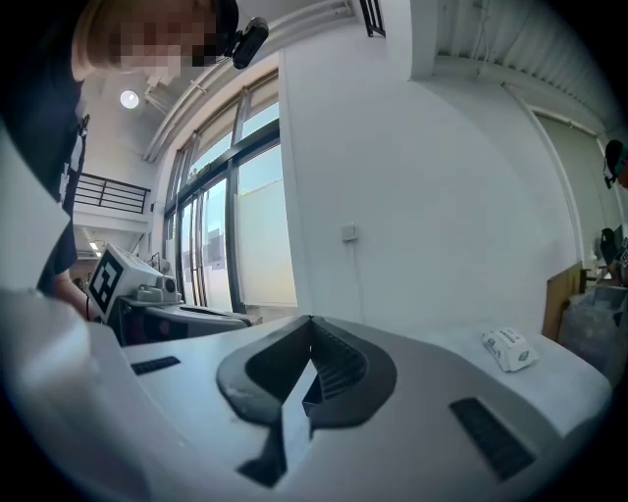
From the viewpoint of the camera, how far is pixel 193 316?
10.0 centimetres

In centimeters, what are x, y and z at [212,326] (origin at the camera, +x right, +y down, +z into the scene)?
(-8.5, 6.6, 10.2)

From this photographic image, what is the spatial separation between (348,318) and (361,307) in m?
0.10

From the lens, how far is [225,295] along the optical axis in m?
1.64

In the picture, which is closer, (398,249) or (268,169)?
(398,249)

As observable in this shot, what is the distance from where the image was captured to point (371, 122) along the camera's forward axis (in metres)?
0.79

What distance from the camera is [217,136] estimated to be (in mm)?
2127

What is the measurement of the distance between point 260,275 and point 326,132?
1.39 m

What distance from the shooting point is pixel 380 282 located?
741 millimetres

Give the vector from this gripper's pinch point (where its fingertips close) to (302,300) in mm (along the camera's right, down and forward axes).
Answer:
(-63, 275, 778)

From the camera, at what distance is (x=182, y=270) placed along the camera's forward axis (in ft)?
6.97

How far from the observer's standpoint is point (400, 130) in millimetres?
717

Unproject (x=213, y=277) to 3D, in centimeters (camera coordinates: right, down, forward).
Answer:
(-134.5, 40.9, 174.5)

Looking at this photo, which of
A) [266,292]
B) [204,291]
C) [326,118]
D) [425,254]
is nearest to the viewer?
[425,254]

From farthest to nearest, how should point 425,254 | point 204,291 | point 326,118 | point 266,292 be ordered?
point 204,291 > point 266,292 > point 326,118 > point 425,254

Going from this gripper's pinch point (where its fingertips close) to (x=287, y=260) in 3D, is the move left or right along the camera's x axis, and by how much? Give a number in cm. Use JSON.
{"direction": "left", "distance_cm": 24.1}

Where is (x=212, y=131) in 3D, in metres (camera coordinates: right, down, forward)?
(-2.124, -2.424, 2.264)

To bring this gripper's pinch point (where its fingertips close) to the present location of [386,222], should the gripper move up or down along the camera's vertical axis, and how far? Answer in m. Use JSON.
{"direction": "up", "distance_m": 0.190}

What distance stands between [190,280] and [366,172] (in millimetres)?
2748

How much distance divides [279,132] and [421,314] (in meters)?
2.08

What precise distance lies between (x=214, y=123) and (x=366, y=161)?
367.8cm

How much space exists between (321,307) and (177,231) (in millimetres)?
3062

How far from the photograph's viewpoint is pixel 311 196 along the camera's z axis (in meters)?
0.92

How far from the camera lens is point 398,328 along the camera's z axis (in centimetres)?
67.7

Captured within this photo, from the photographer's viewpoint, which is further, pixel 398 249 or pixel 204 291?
pixel 204 291

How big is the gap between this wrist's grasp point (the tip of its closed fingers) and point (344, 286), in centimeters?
74.4
